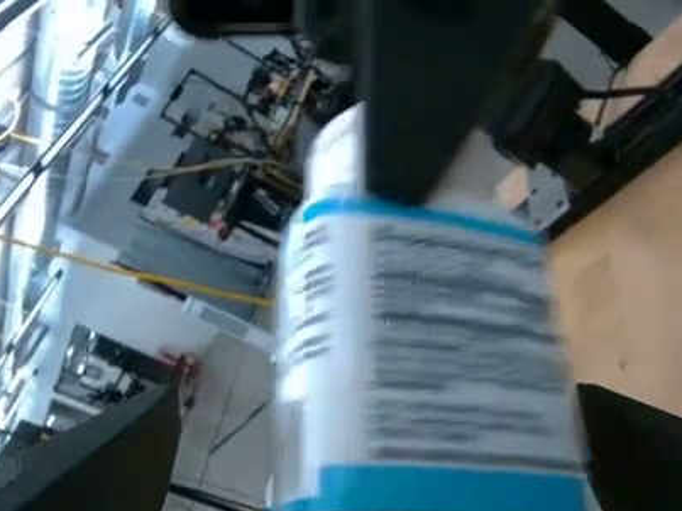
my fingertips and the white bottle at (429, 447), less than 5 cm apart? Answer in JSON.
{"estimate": true}

